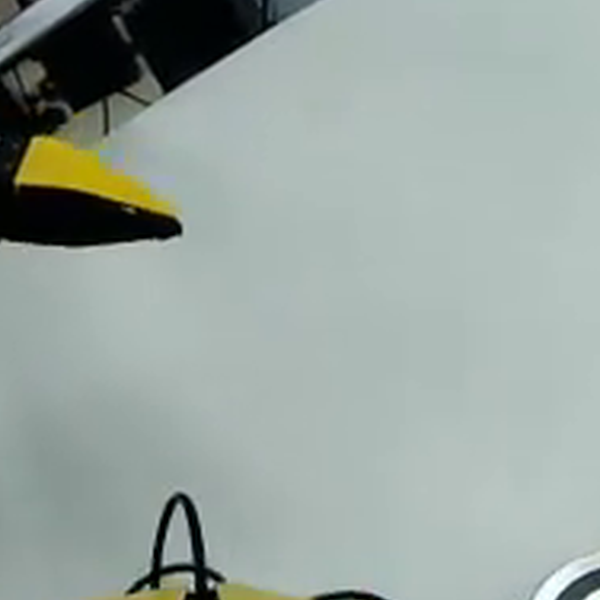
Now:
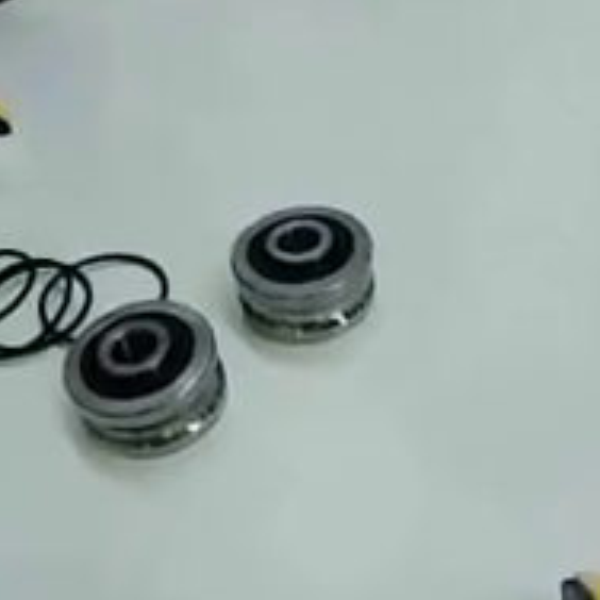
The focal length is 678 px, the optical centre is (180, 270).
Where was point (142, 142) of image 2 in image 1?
[341, 372]
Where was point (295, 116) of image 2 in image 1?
[541, 321]
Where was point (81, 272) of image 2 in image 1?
out of view
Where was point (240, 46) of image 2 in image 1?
[436, 188]
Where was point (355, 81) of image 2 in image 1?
out of view
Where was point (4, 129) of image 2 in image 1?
moved
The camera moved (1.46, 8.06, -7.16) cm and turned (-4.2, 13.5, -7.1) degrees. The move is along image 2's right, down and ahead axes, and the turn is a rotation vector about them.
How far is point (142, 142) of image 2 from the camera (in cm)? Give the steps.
Same point in image 1: (341, 372)
Lens distortion: small
Corrected for the turn = (341, 372) rotated by (4.2, -13.5, 7.1) degrees = (168, 328)
Parallax in y = 328 - 142 = 186 px
Pixels from centre = 328 - 270 = 58 px
Depth = (focal length * move down - pixels from centre * move ahead) / parallax = (678 * 8.06 - 58 * (-7.16)) / 186 = (5464.68 - (-415.28)) / 186 = 5879.96 / 186 = 31.6 cm
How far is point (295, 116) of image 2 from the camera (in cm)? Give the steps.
Same point in image 1: (541, 321)
Lens distortion: too large to triangulate
Depth: about 29.2 cm
